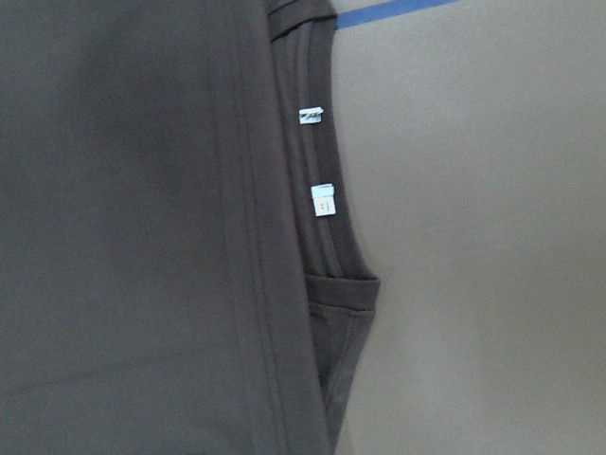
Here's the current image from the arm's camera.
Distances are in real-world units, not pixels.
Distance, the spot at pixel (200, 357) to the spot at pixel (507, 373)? The spot at pixel (200, 357) and the spot at pixel (507, 373) are 187 millimetres apart.
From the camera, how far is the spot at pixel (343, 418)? The depth of the spot at pixel (343, 418) is 266 millimetres.
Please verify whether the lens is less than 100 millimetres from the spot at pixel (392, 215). no
